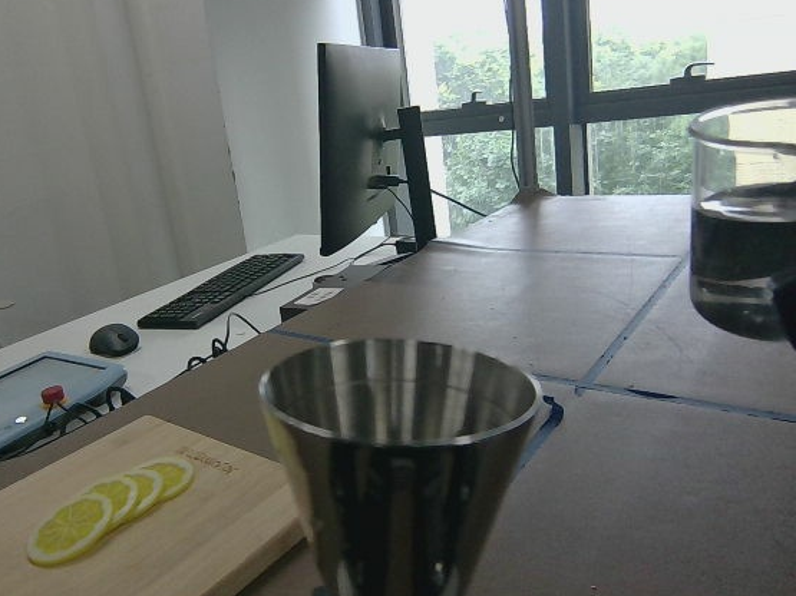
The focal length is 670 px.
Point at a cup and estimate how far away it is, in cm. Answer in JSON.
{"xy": [745, 229], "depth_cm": 16.6}
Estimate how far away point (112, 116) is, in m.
2.552
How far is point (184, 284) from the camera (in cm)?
151.4
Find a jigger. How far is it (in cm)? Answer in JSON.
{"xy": [402, 459], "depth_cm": 9.8}
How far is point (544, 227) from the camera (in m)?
1.160
